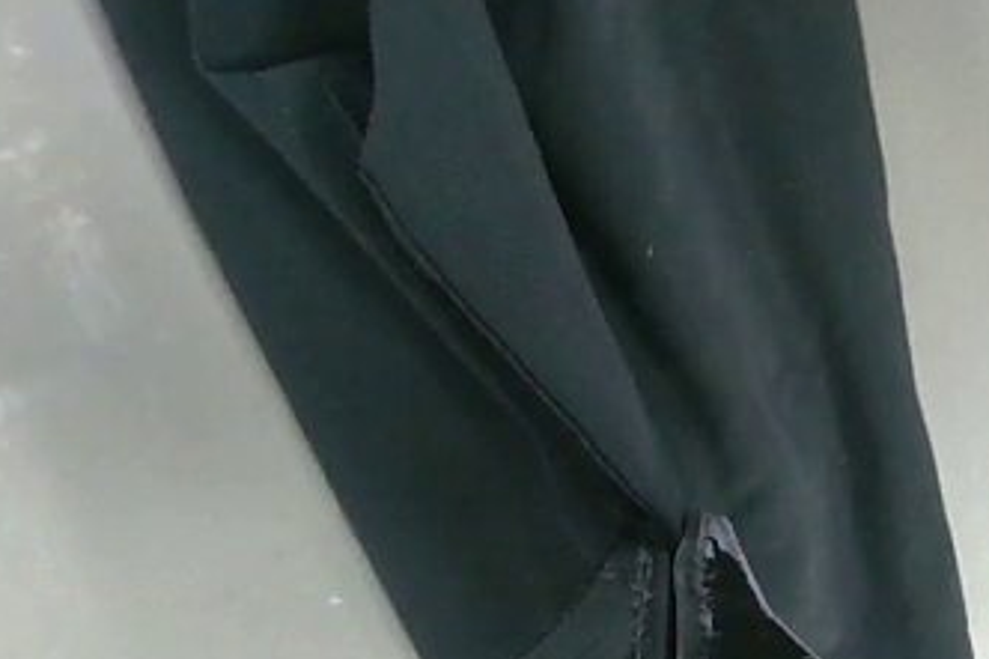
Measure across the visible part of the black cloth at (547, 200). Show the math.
Actual span: about 8.8 cm
Edge pixels: (218, 259), (875, 142)
Span in the image = sqrt((875 - 218)^2 + (259 - 142)^2) = 667 px
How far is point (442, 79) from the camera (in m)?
0.14
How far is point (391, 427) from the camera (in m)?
0.15
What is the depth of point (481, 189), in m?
0.14
